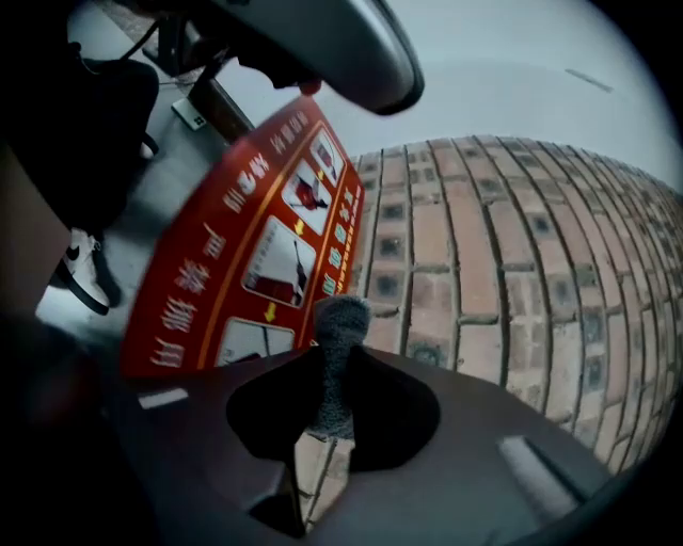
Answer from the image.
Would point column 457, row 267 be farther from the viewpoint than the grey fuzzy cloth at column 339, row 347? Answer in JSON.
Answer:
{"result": true}
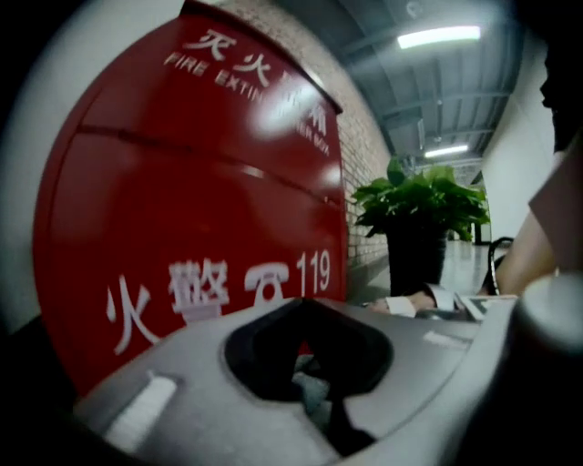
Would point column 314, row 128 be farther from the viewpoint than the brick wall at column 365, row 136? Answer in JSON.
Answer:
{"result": false}
